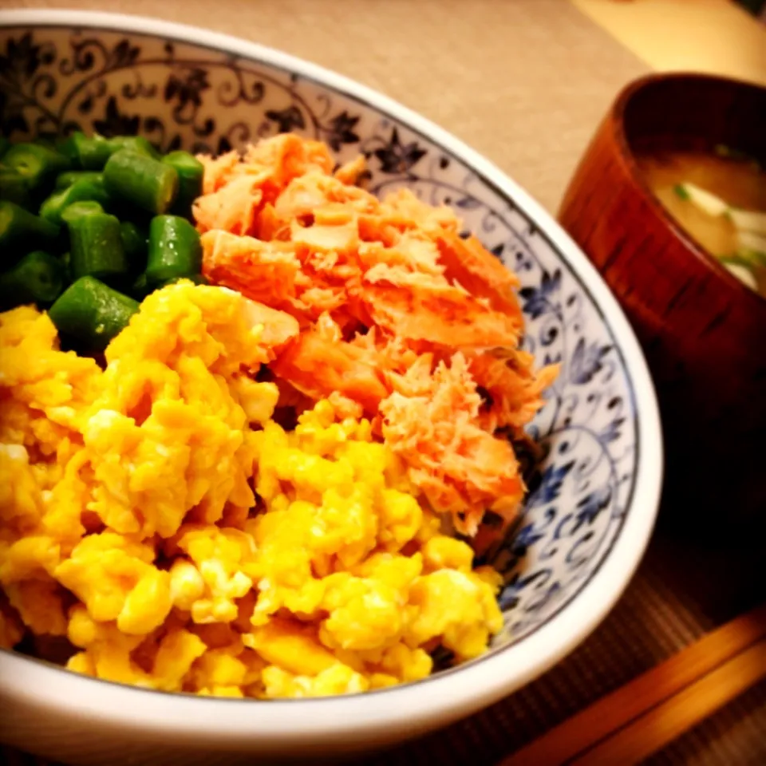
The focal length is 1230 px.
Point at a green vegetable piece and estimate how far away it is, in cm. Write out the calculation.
Position in the image: (92, 313)
Opposite edges: (50, 317), (137, 309)
Apparent size = √((137 − 50)² + (317 − 309)²) = 87 px
Actual size ≈ 1.7 cm
Depth = focal length × actual size ÷ apparent size = 1230 × 1.7 ÷ 87 = 24.0 cm
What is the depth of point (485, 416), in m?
0.261
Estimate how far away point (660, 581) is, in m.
0.283
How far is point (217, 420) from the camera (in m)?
0.221
